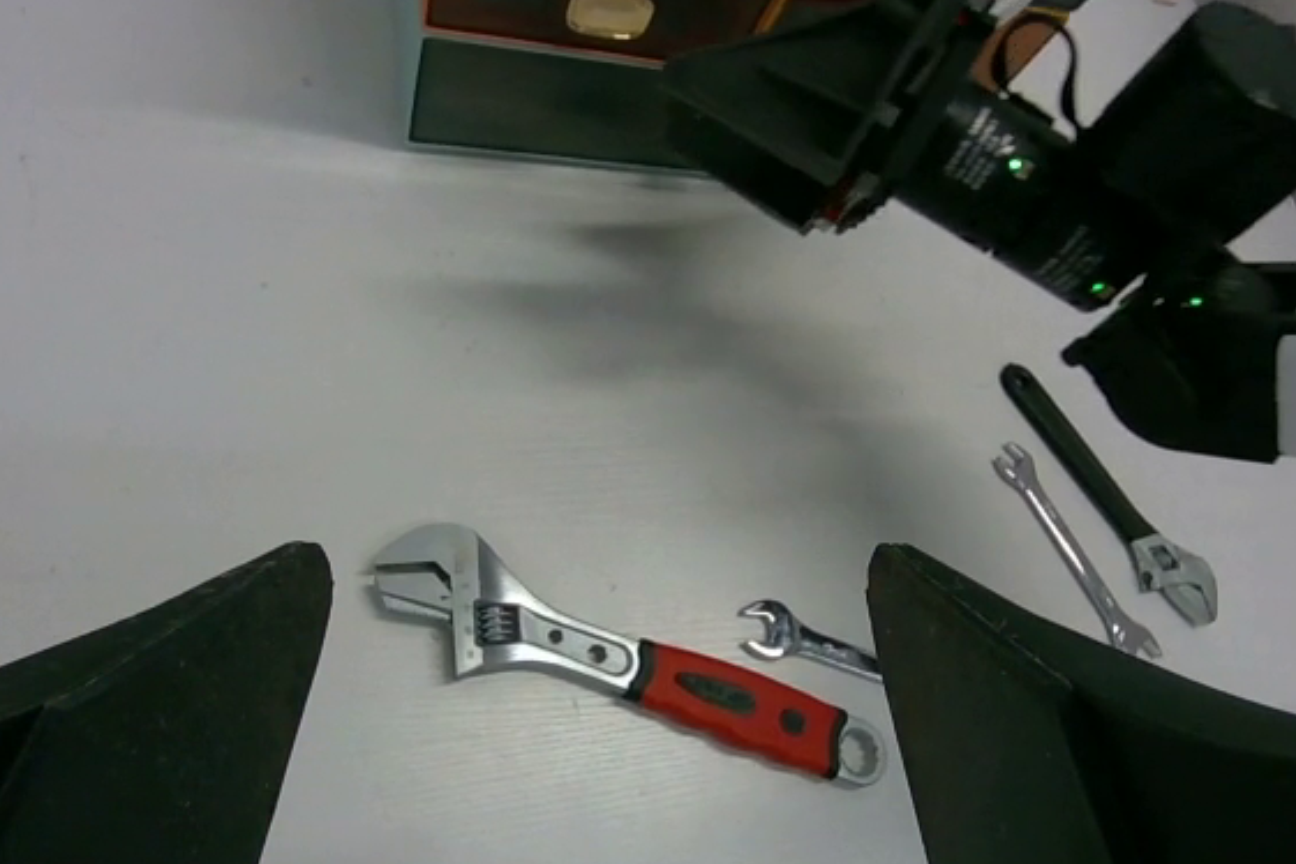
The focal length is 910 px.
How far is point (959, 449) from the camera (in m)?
0.525
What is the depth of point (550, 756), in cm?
38.8
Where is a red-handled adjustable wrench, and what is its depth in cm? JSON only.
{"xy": [437, 576], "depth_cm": 38.9}
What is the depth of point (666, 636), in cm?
42.5
